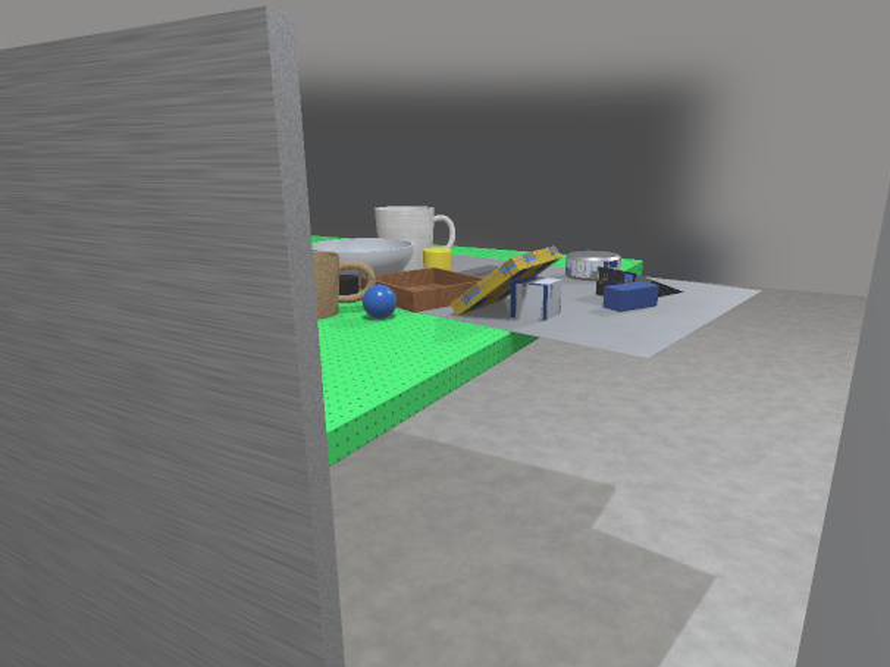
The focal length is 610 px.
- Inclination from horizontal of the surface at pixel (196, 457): 90°
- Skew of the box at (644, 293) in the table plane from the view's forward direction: 62°
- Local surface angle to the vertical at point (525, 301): 0°
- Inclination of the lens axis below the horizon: 16°
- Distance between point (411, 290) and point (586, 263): 0.27 m
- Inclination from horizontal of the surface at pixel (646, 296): 89°
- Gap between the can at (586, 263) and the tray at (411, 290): 0.19 m
